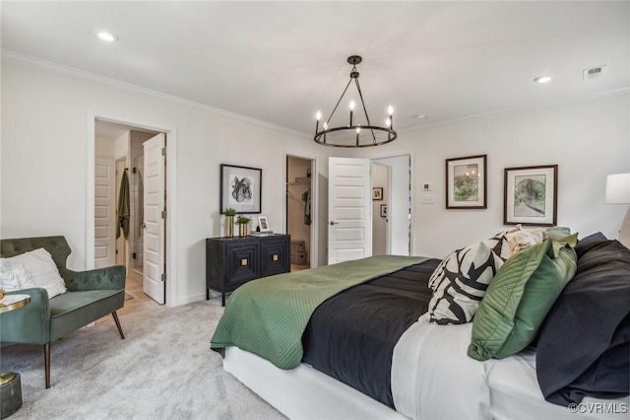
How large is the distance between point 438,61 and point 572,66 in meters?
1.24

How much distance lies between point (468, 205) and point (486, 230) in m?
0.40

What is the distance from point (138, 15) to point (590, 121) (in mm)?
4436

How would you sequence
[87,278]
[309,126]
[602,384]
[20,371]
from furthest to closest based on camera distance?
[309,126]
[87,278]
[20,371]
[602,384]

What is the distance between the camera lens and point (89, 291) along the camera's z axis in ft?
8.16

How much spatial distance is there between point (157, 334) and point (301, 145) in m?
3.41

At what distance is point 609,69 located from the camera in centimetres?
267

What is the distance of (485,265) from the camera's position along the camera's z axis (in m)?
1.27

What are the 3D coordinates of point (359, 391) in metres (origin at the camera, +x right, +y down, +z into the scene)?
(0.20, 0.81, 1.30)

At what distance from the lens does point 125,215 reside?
4.97m

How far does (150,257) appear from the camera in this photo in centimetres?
374

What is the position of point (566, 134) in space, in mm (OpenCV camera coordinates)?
(2912, -872, 3395)

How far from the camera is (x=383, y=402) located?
1.22 meters

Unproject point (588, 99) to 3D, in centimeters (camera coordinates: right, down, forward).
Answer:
(303, -123, 325)

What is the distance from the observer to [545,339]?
3.05 feet

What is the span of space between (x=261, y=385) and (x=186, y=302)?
7.12 ft

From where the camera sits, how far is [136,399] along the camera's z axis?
1.74 m

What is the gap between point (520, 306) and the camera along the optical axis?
1.01 meters

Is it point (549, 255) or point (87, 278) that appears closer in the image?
point (549, 255)

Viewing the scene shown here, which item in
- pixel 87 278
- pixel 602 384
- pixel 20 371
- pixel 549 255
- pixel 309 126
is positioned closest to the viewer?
pixel 602 384

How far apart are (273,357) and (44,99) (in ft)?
9.76

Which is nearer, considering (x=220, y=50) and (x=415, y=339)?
(x=415, y=339)

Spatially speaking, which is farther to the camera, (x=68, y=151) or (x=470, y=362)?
(x=68, y=151)
